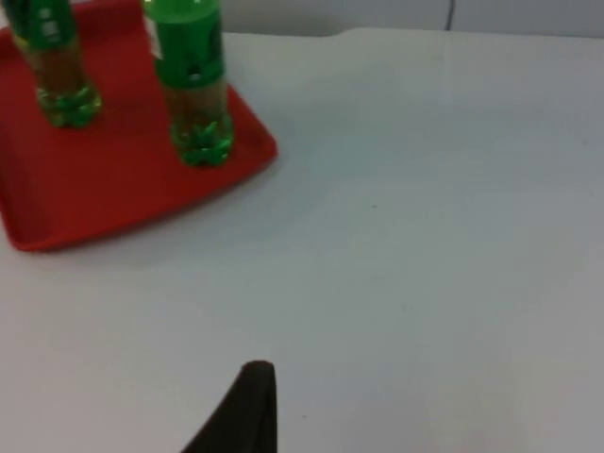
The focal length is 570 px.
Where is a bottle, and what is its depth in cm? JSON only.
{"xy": [183, 27], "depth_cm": 44.7}
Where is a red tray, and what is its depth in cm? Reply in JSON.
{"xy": [76, 184], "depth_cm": 55.4}
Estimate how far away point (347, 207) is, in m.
0.527
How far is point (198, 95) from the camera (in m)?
0.500
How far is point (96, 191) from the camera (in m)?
0.548
